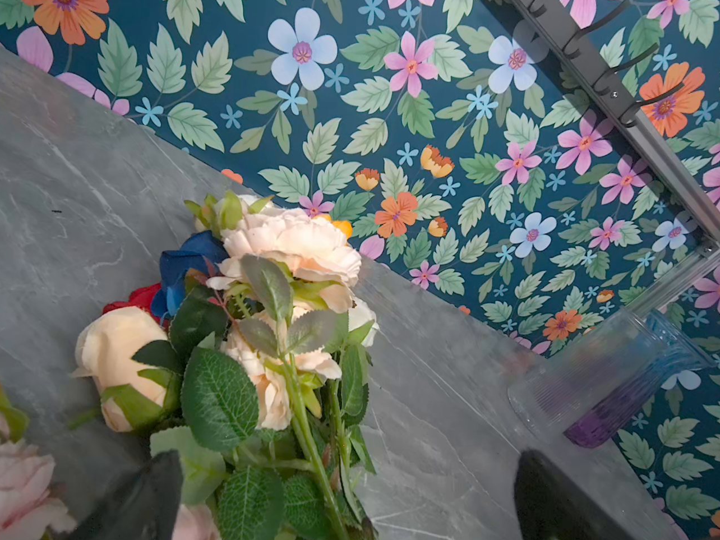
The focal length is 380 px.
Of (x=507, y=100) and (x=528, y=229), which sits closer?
(x=507, y=100)

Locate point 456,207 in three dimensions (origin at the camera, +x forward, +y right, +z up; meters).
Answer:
(0.645, 0.163, 0.101)

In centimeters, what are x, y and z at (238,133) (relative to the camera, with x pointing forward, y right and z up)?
(51.5, -17.0, 17.8)

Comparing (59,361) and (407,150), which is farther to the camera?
(407,150)

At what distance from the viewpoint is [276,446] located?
198mm

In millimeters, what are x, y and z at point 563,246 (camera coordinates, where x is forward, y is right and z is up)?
(734, 392, 43)

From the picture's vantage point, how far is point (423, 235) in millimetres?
664

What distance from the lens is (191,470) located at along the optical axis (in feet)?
0.586

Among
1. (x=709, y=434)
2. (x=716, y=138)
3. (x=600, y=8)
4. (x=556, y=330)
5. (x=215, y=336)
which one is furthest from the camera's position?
(x=556, y=330)

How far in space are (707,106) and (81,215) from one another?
0.867m

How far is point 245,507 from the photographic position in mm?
169

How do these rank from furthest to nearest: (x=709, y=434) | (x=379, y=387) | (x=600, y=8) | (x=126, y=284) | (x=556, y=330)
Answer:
1. (x=556, y=330)
2. (x=709, y=434)
3. (x=600, y=8)
4. (x=379, y=387)
5. (x=126, y=284)

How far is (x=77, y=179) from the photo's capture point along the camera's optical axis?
1.078 ft

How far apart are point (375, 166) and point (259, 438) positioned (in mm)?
455

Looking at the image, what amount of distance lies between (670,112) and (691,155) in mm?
104

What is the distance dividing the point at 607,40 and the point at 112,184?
651 millimetres

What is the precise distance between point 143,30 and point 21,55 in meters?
0.143

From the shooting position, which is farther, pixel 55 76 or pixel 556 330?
pixel 556 330

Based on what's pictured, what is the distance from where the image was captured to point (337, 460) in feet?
0.708

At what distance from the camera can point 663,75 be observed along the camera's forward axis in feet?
1.866

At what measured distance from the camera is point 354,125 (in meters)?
0.540

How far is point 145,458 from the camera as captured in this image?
21.5cm

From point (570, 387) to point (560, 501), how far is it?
1.730 feet
